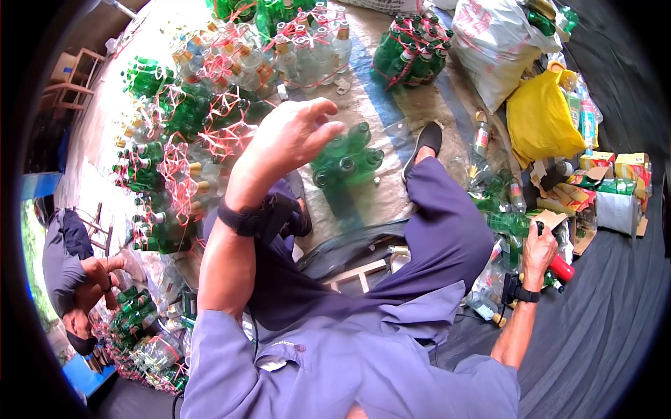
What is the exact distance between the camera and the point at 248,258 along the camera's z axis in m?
0.255

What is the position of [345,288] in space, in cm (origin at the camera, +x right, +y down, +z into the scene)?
(-1.8, 30.6, 79.5)

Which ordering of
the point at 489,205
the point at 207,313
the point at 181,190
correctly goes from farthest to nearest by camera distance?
the point at 489,205
the point at 181,190
the point at 207,313

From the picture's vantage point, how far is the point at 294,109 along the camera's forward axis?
216 millimetres

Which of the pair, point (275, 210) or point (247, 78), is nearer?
point (275, 210)

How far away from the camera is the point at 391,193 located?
2.533 feet

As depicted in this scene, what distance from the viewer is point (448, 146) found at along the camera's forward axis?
75.3cm

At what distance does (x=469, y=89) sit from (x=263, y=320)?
3.522ft

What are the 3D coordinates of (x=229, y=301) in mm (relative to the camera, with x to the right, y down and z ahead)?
(-164, 125, 243)

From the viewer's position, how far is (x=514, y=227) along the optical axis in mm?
520

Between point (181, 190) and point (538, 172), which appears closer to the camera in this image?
point (181, 190)

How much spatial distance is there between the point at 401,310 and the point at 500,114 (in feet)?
3.009

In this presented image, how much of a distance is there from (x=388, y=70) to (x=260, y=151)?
60.3 centimetres

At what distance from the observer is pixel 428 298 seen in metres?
0.364

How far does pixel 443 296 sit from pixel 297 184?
54.8 cm

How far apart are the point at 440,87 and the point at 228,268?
2.996 ft

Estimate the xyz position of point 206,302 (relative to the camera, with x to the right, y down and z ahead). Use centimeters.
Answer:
(-19.7, 12.7, 22.8)

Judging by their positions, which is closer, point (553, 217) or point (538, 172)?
point (553, 217)

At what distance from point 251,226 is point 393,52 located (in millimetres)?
649

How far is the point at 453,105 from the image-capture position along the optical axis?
0.728 meters

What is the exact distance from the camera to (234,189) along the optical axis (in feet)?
0.727

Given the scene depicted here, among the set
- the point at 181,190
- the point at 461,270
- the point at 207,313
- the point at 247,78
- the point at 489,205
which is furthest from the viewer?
the point at 489,205

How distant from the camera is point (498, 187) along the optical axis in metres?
0.660
